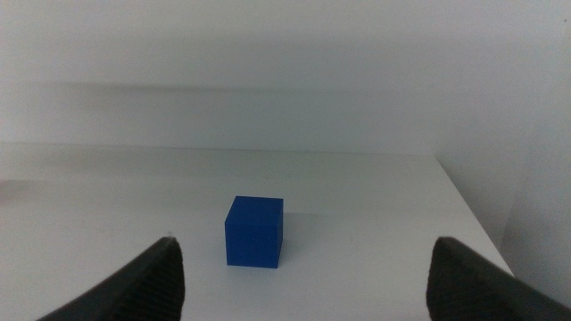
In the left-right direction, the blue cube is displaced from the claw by 3.5 cm to the left.
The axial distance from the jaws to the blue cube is 23.6 cm.
